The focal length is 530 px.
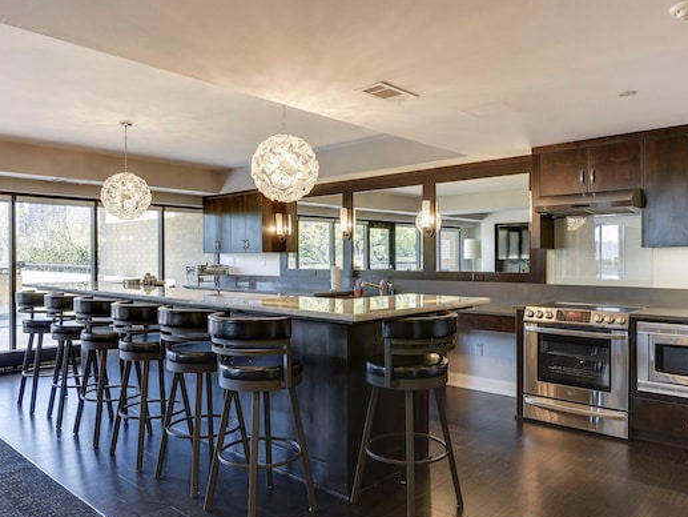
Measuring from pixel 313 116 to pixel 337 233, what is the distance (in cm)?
214

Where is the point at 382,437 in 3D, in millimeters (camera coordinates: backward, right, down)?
(-2897, 208, 973)

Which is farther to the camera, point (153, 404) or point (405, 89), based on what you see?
point (153, 404)

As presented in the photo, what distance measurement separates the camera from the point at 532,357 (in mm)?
4338

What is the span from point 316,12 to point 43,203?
5.72 metres

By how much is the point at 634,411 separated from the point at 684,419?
1.00ft

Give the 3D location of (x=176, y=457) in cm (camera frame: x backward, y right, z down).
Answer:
(-341, -109, 129)

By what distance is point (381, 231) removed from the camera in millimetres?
6169

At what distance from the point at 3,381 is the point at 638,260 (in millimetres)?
6324

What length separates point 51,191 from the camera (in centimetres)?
641

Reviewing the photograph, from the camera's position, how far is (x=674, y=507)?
9.36 feet

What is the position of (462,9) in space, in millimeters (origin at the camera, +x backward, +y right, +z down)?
(-2084, 461, -969)

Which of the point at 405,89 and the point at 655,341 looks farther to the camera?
the point at 655,341

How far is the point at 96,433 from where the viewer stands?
3.60 m

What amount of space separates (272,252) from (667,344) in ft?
15.3

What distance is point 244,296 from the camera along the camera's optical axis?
409cm

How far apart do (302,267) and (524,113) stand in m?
3.99

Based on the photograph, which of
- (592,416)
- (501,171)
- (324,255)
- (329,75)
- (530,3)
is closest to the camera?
(530,3)

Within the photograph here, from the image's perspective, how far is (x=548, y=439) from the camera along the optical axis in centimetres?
393

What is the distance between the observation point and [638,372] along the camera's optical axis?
3.86 metres

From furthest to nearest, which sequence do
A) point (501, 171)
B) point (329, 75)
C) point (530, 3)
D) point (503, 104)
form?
point (501, 171) → point (503, 104) → point (329, 75) → point (530, 3)

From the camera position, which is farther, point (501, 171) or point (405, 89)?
point (501, 171)

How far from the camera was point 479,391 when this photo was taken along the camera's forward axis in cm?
534
